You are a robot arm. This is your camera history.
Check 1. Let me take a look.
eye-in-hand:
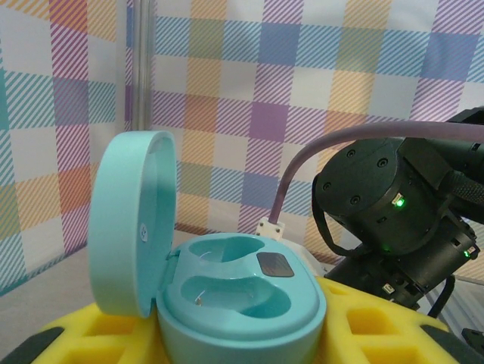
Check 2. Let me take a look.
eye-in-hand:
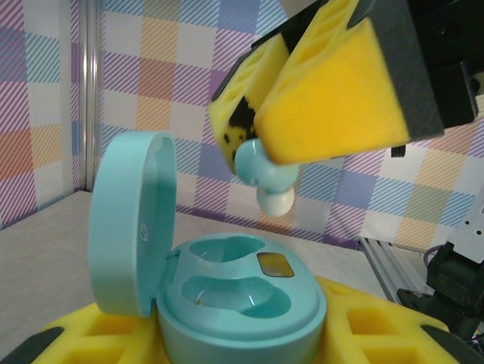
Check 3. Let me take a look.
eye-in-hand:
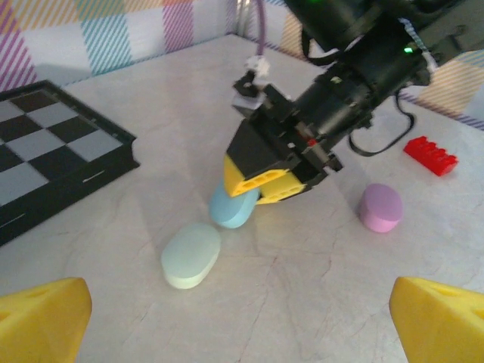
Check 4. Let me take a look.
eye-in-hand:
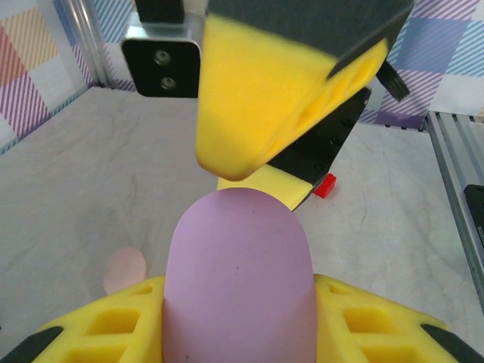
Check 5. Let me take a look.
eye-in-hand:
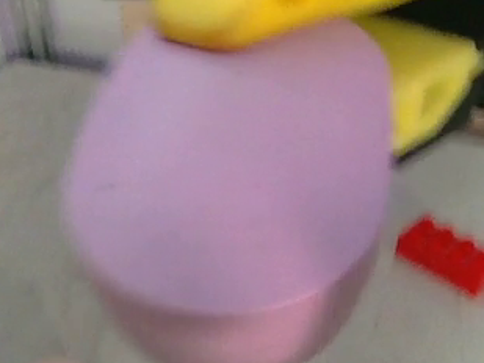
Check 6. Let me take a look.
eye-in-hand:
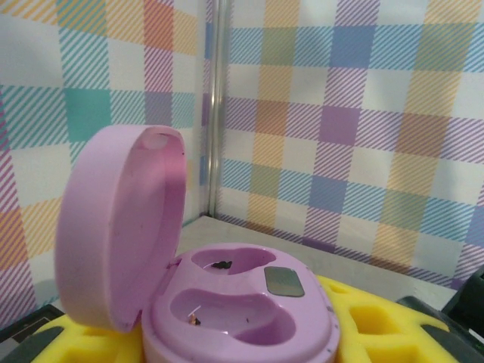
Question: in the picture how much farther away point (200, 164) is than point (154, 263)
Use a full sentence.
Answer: The front-to-back separation from point (154, 263) back to point (200, 164) is 30.7 inches.

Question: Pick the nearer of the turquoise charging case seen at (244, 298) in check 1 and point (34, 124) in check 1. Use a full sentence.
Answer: Of the turquoise charging case seen at (244, 298) in check 1 and point (34, 124) in check 1, the lower depth value goes to the turquoise charging case seen at (244, 298) in check 1.

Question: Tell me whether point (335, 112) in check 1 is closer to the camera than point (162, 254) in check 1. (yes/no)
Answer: no

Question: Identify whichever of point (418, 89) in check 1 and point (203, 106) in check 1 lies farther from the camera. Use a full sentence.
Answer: Of point (418, 89) in check 1 and point (203, 106) in check 1, the camera is farther from point (203, 106) in check 1.

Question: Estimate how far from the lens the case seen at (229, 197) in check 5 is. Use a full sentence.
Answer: Along the camera's viewing axis, the case seen at (229, 197) in check 5 is 2.7 inches out.

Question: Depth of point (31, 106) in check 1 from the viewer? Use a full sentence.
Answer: From the lens, point (31, 106) in check 1 is about 19.5 inches away.

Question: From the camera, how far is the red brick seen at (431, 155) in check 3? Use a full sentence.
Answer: The red brick seen at (431, 155) in check 3 has a depth from the camera of 16.4 inches.

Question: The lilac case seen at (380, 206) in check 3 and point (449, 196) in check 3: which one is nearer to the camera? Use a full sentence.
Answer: Looking at the lilac case seen at (380, 206) in check 3 and point (449, 196) in check 3, what sits nearer the lens is the lilac case seen at (380, 206) in check 3.

